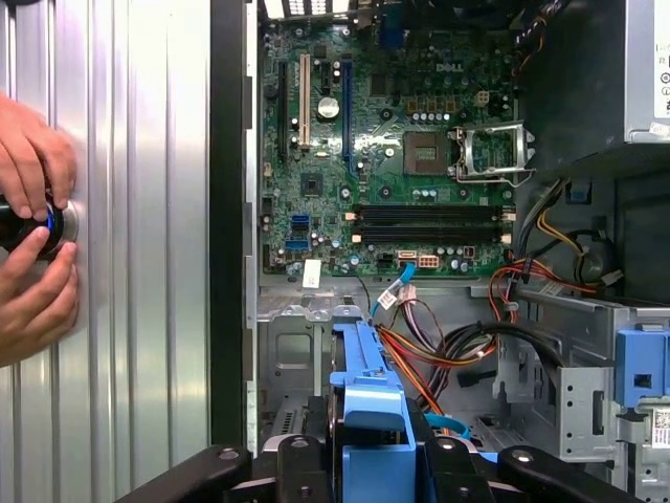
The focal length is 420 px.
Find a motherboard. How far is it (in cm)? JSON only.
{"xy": [363, 194], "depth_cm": 40.1}
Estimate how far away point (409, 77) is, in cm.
40.0
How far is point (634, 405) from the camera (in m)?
0.254
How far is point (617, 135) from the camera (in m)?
0.268
